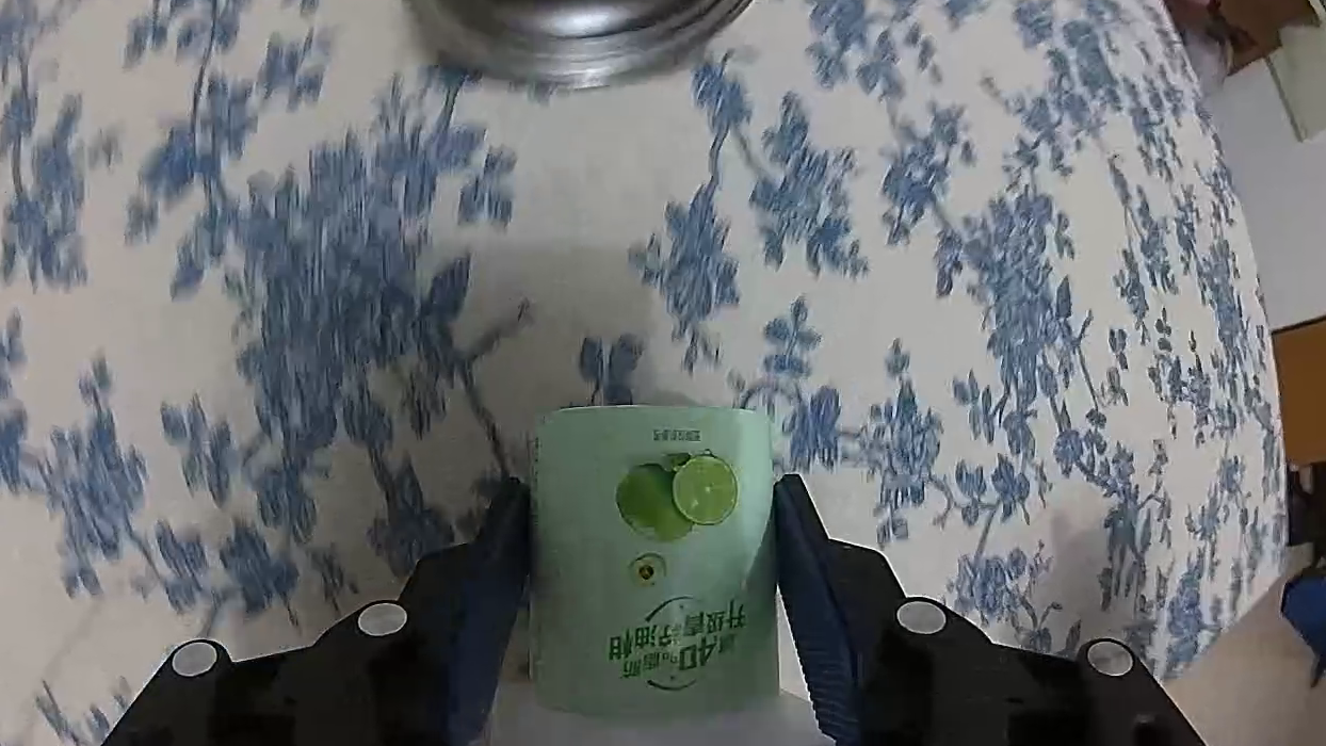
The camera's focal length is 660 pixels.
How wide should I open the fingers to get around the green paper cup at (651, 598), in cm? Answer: Around 4.1cm, I'd say.
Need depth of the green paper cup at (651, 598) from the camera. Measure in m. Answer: Close to 0.099m.
